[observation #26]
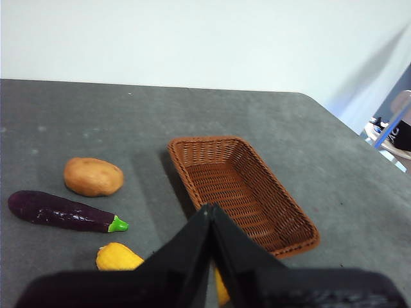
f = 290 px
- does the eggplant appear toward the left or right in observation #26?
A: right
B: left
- B
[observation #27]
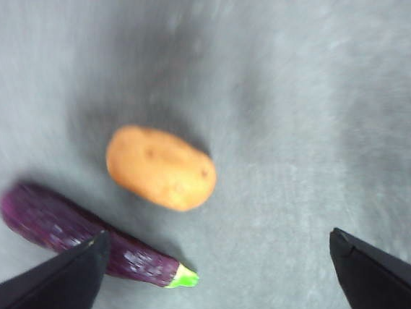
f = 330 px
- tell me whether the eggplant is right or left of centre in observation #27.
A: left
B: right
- A
